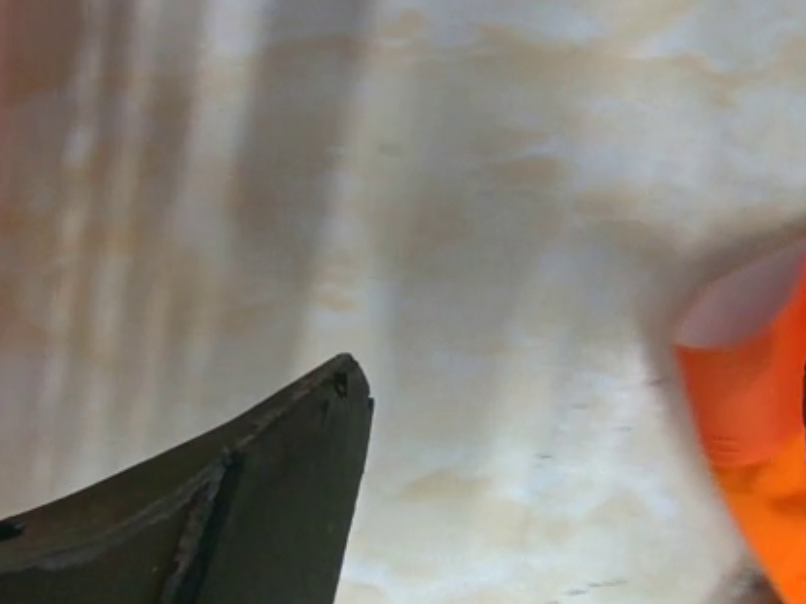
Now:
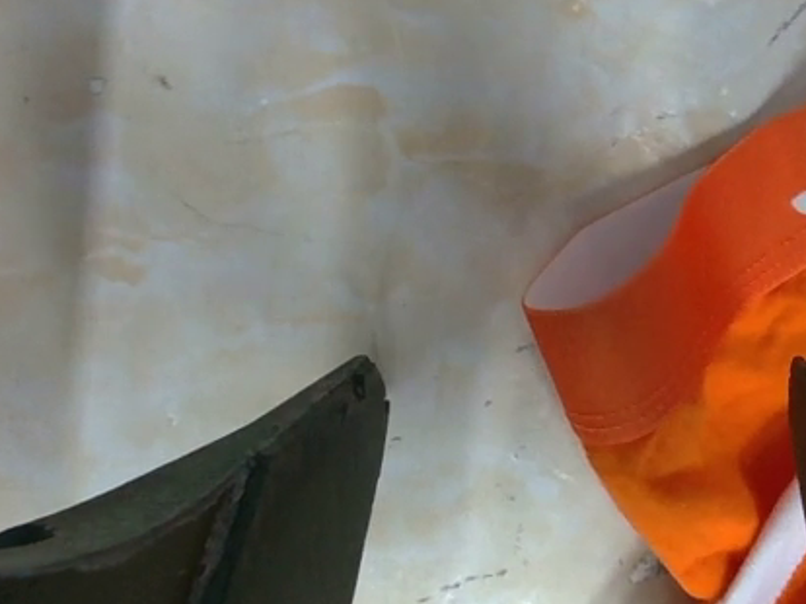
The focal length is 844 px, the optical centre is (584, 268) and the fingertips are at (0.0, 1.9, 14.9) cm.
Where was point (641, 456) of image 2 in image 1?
[763, 478]
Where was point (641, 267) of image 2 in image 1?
[763, 315]
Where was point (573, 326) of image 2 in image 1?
[707, 363]
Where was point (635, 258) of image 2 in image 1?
[759, 307]
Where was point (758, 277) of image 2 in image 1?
out of view
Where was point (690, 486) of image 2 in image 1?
[798, 506]
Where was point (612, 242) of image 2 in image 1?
[741, 293]
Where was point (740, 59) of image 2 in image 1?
out of view
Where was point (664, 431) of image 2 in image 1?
[782, 456]
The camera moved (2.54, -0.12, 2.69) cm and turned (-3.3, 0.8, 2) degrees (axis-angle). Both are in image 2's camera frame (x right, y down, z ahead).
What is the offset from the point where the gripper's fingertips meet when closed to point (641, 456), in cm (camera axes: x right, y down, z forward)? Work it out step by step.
Match in image 1: (763, 478)
Lens distortion: small
Corrected for the turn = (763, 478) rotated by (3.3, -0.8, -2) degrees = (755, 420)
Shift in x = 755 - 641 = 114 px
Pixels from centre = 755 - 584 = 171 px
Depth = (focal length · move right - pixels from centre · move ahead) / shift = (844 · 2.54 - 171 · 2.69) / 114 = (2143.76 - 459.99) / 114 = 1683.77 / 114 = 14.8 cm
Right of the camera = (x - centre x) · depth / focal length = (641 - 584) · 14.8 / 844 = 1.0 cm
Down from the camera = (y - centre y) · depth / focal length = (456 - 268) · 14.8 / 844 = 3.3 cm
Offset = (right, down, depth) - fingertips = (1.0, 3.3, 14.8) - (0.0, 1.9, 14.9) = (1.0, 1.4, -0.1) cm
Between the fingers? yes
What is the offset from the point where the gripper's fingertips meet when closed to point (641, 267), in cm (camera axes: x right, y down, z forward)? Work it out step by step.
Match in image 1: (763, 315)
Lens distortion: small
Corrected for the turn = (763, 315) rotated by (3.3, -0.8, -2) degrees = (751, 260)
Shift in x = 751 - 641 = 110 px
Pixels from centre = 751 - 584 = 167 px
Depth = (focal length · move right - pixels from centre · move ahead) / shift = (844 · 2.54 - 167 · 2.69) / 110 = (2143.76 - 449.23) / 110 = 1694.53 / 110 = 15.4 cm
Right of the camera = (x - centre x) · depth / focal length = (641 - 584) · 15.4 / 844 = 1.0 cm
Down from the camera = (y - centre y) · depth / focal length = (267 - 268) · 15.4 / 844 = 0.0 cm
Offset = (right, down, depth) - fingertips = (1.0, 0.0, 15.4) - (0.0, 1.9, 14.9) = (1.0, -1.9, 0.5) cm
Between the fingers? no
